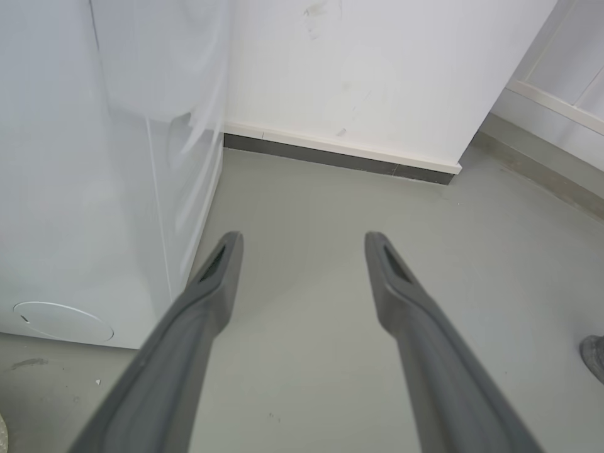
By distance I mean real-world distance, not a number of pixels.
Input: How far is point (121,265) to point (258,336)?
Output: 11.0 inches
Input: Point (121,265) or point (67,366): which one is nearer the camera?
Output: point (121,265)
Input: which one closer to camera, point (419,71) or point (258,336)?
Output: point (258,336)
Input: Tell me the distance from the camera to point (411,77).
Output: 29.6 inches
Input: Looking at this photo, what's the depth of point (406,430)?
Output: 17.7 inches
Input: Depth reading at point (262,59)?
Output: 28.6 inches
